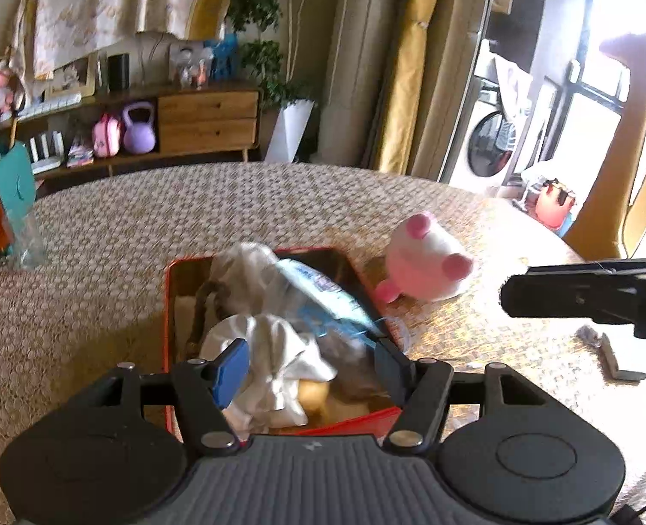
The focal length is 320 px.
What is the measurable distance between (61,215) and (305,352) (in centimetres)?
47.9

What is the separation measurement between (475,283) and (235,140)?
1.43 m

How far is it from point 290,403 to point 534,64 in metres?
2.46

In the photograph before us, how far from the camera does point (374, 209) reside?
545 mm

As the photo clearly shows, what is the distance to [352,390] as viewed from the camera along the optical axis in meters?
0.26

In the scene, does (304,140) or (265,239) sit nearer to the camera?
(265,239)

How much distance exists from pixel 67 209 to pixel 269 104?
124.9cm

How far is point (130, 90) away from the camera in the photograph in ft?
4.13

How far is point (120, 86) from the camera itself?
1.24 m

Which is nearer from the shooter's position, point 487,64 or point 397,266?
point 397,266

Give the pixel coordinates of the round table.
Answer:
(187, 206)

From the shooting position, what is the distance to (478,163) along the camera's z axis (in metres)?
1.80

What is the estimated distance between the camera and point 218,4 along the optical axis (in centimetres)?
114.4

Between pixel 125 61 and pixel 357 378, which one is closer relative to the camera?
pixel 357 378

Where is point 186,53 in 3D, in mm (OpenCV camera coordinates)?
(-689, -1083, 1289)

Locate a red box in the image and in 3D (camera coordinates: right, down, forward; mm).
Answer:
(168, 326), at (-118, 48, 222)

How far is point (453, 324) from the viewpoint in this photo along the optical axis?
359 mm

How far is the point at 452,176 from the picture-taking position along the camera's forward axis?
1776 mm

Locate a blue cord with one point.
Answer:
(318, 317)

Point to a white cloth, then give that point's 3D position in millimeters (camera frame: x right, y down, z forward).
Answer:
[273, 347], at (-35, 60, 218)

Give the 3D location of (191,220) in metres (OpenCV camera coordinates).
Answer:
(-0.192, -0.063, 0.440)
